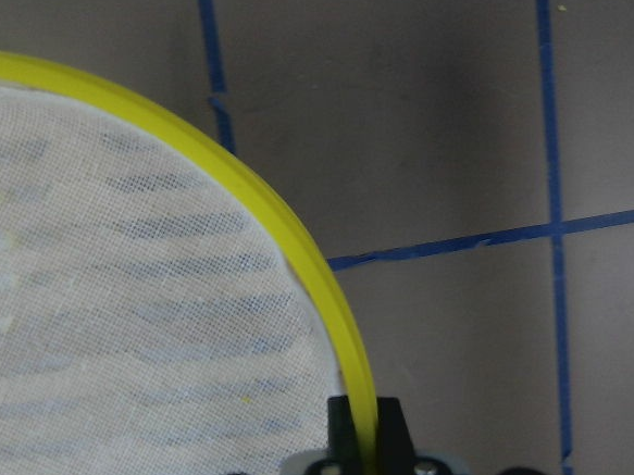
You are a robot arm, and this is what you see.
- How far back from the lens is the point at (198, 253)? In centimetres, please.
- 16.1 cm
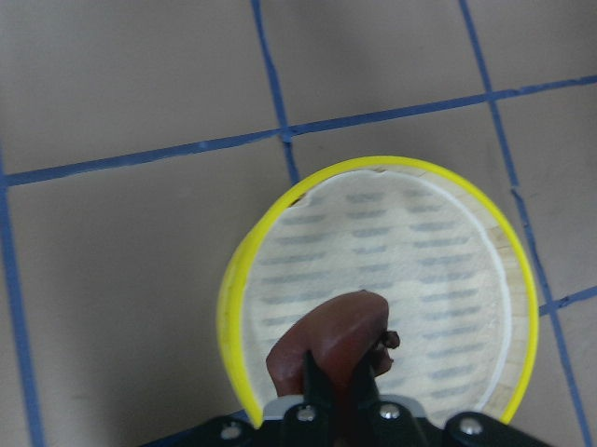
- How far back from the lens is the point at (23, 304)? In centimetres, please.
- 34.5 cm
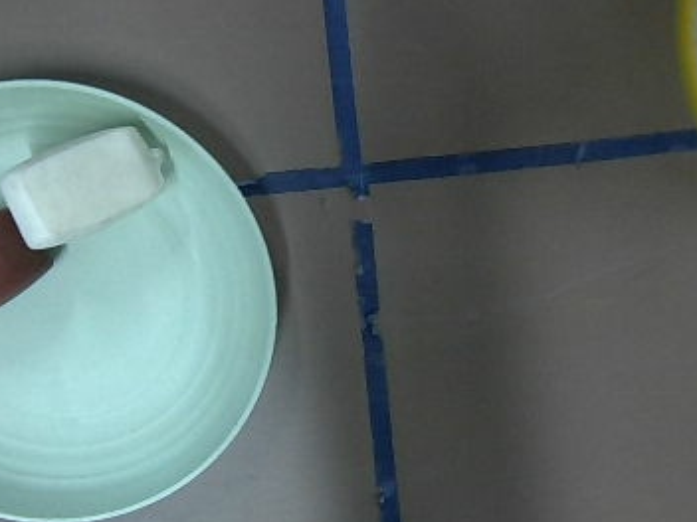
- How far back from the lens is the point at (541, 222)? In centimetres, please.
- 43.9 cm
